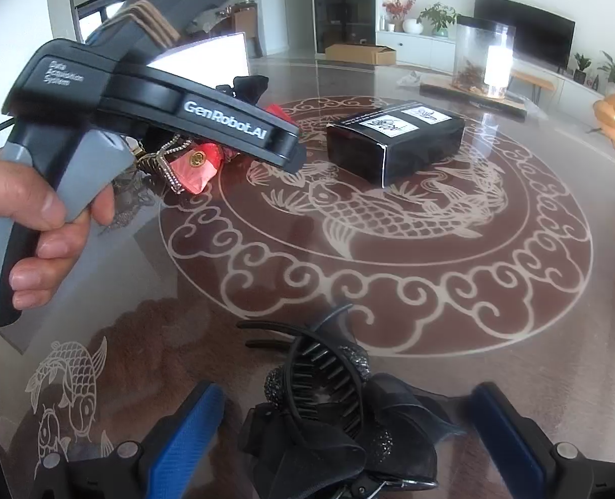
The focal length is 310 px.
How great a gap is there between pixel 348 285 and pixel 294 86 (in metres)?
0.394

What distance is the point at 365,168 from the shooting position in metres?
0.209

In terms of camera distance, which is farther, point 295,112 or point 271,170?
point 295,112

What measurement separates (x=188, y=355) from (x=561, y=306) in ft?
0.642

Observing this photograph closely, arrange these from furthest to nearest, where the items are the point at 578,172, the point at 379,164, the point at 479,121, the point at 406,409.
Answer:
the point at 479,121, the point at 578,172, the point at 379,164, the point at 406,409

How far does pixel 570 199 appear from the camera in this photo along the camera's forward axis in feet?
0.629

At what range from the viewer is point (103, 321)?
0.153 meters

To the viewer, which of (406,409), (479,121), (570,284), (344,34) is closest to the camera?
(406,409)

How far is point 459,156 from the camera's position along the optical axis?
238mm

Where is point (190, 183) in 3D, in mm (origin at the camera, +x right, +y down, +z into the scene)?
(-90, -52, 221)

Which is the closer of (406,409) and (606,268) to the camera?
(406,409)

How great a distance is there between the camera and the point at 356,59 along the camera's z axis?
2526mm

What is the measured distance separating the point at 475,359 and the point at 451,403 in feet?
0.080

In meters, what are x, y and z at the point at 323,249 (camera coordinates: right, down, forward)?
(0.009, 0.000, 0.170)

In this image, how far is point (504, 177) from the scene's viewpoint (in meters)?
0.213

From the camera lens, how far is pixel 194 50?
330 mm

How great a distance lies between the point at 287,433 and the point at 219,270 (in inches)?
4.13

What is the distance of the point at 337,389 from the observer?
9.6cm

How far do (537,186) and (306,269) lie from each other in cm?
20.7

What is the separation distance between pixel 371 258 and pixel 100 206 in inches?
5.62

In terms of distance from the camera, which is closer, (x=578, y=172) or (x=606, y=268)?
(x=606, y=268)

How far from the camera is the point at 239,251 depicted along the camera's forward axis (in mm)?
178

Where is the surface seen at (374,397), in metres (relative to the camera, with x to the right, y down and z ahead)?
(0.021, 0.047, 0.088)
